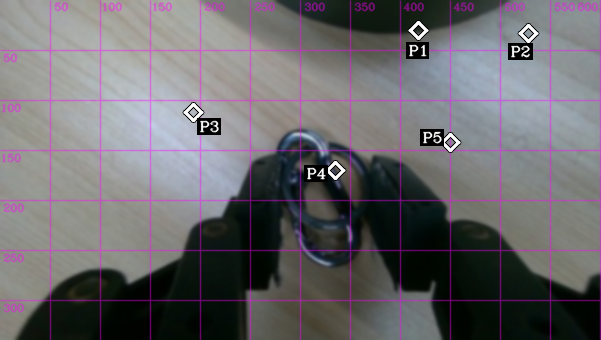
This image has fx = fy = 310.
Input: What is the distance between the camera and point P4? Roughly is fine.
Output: roughly 9 centimetres
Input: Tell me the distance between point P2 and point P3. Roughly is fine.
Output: roughly 12 centimetres
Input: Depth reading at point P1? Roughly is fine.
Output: roughly 10 centimetres
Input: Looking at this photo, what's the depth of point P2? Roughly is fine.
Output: roughly 10 centimetres
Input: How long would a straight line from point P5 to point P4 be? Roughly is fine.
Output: roughly 4 centimetres
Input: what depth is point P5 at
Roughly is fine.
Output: roughly 10 centimetres
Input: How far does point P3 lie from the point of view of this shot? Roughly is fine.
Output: roughly 11 centimetres
